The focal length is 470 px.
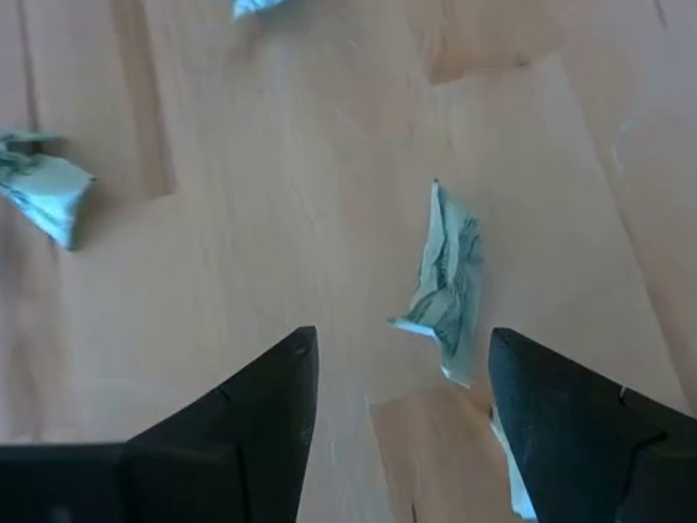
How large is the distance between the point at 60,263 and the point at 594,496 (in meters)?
0.159

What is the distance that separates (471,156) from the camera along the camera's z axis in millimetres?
145

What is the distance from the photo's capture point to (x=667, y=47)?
0.145 meters

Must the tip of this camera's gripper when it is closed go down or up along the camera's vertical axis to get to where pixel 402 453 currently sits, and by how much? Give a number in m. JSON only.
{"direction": "down", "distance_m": 0.035}

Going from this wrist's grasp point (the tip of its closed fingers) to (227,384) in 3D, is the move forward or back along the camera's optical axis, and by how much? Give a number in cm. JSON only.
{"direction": "back", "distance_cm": 3.2}

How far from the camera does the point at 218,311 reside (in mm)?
145

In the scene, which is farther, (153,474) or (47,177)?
(47,177)

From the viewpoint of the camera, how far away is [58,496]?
0.036 m

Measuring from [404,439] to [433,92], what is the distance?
4.22 inches

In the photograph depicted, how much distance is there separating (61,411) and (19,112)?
10.3 cm

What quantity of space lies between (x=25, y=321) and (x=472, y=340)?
0.139 meters

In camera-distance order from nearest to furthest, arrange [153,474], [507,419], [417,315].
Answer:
[153,474], [507,419], [417,315]

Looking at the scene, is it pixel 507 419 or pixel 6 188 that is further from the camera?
pixel 6 188

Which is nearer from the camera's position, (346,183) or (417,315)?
(417,315)

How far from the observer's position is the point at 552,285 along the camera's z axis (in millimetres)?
136

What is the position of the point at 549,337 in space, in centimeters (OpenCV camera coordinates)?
(5.8, 2.2, 13.4)

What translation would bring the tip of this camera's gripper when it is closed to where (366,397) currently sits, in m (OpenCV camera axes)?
(-0.008, 0.019, 0.027)

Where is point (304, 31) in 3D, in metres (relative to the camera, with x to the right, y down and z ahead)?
(-0.015, -0.078, 0.159)

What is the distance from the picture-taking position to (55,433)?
0.472 ft

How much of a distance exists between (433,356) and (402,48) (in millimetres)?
100

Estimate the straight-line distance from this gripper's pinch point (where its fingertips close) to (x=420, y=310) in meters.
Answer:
0.021

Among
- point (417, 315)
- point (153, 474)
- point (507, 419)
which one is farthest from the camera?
point (417, 315)

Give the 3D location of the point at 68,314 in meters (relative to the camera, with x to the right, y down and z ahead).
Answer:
(-0.088, 0.017, 0.150)

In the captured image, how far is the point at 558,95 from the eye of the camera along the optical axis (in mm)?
146

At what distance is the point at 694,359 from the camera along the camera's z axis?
128 mm

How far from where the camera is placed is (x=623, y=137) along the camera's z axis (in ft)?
0.464
